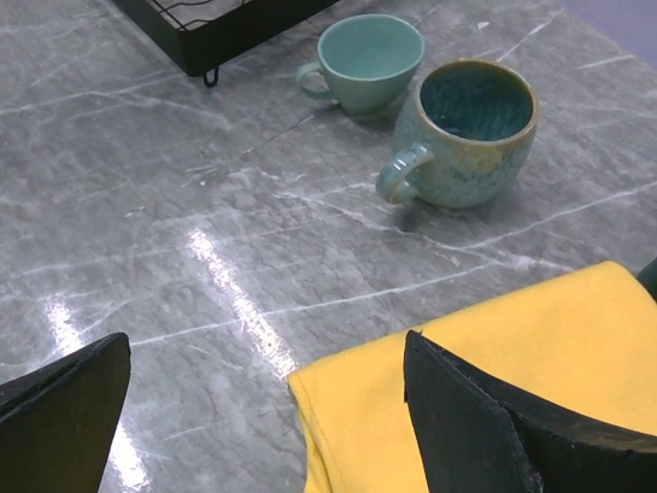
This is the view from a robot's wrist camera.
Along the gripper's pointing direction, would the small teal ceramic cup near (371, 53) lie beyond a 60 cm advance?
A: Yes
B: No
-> B
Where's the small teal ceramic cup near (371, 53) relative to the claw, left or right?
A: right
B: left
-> A
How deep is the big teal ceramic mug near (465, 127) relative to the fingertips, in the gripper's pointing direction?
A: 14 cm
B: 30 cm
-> B
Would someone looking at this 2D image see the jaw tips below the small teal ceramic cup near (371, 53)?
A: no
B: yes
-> B
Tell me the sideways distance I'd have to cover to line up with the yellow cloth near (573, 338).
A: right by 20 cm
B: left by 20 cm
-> A
